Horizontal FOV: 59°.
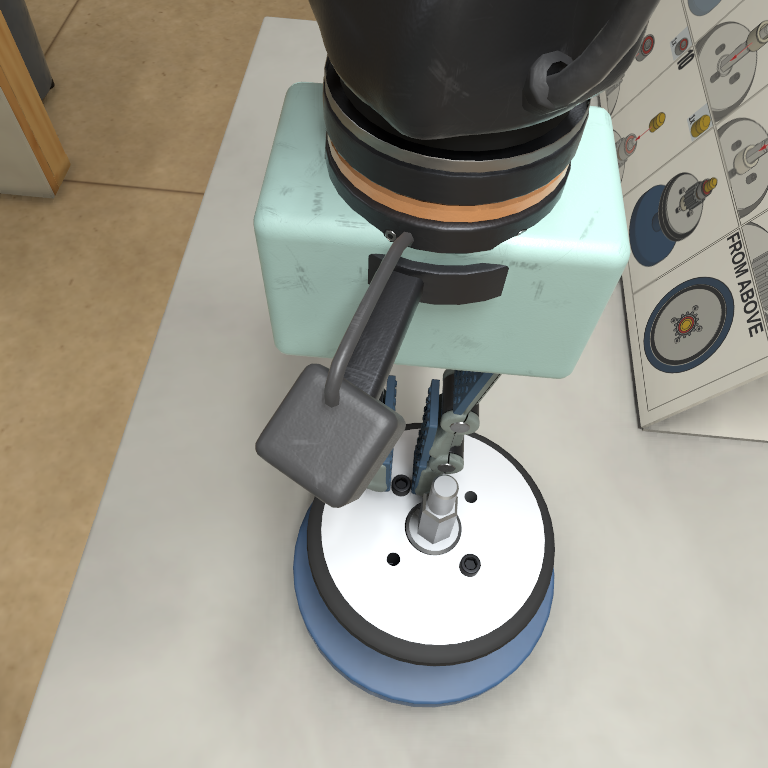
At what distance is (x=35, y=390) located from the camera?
144.0 cm

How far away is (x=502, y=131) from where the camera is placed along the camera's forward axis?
137 millimetres

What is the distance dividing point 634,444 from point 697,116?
0.850 ft

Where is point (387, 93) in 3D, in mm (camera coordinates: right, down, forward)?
(1, -55, 128)

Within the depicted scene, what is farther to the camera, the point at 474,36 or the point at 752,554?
the point at 752,554

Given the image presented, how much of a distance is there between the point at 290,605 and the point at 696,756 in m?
0.231

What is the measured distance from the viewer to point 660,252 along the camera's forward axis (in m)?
0.495

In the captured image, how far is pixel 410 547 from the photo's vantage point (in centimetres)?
33.4

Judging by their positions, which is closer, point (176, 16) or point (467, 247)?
point (467, 247)

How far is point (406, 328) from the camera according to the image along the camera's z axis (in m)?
0.167

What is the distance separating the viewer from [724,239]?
17.61 inches

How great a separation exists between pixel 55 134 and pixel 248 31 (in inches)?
30.11

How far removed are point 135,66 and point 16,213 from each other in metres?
0.643

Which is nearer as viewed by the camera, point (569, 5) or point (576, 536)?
point (569, 5)

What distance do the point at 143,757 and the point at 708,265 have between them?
1.465 feet

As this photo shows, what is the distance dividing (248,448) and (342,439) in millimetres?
311

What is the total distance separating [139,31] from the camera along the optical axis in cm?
212.5

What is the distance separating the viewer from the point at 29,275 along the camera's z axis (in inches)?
63.08

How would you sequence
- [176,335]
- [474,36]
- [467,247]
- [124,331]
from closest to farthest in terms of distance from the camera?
[474,36] < [467,247] < [176,335] < [124,331]

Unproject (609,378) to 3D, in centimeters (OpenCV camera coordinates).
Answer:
(15.9, -0.4, 47.9)

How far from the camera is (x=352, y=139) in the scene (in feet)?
0.494

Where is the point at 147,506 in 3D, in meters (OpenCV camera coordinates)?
(-0.146, 0.076, 0.418)

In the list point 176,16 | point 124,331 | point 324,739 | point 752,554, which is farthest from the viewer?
point 176,16
